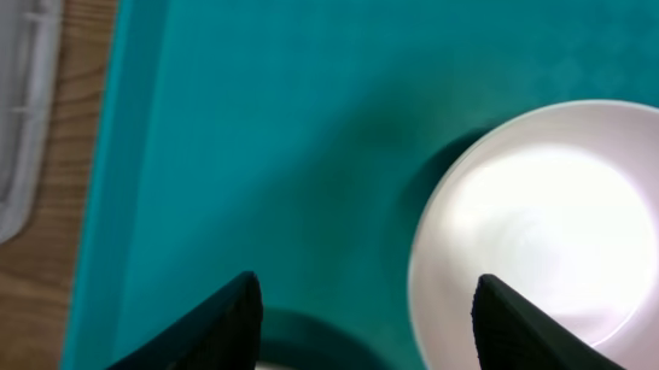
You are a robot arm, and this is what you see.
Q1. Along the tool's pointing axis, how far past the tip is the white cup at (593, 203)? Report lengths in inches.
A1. 2.8

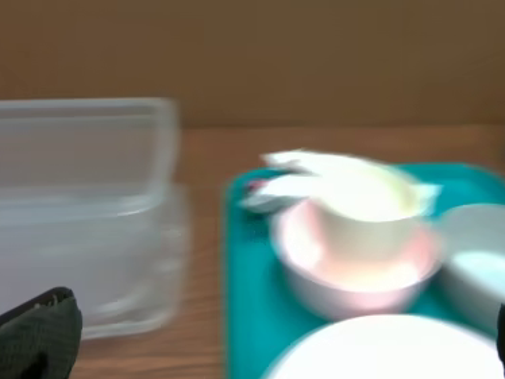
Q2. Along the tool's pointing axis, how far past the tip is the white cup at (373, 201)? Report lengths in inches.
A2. 7.9

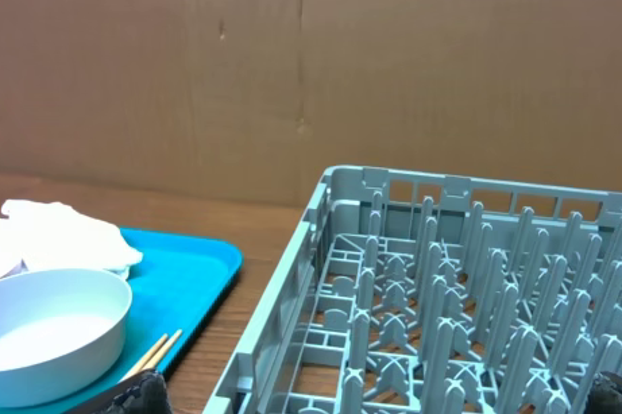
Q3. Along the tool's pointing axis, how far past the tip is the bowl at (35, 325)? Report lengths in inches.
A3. 8.3

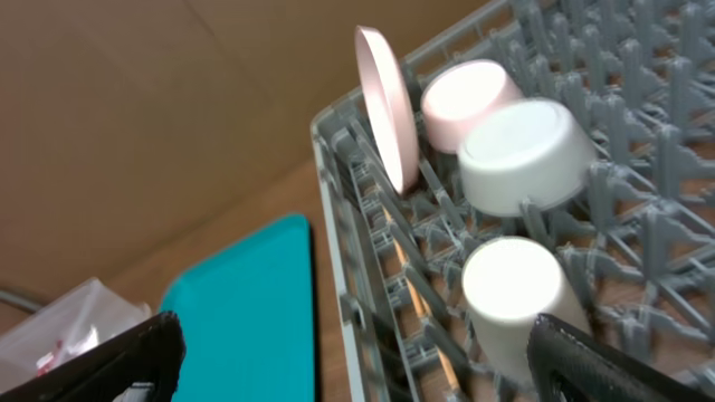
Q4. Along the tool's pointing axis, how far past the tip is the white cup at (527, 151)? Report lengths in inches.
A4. 8.1

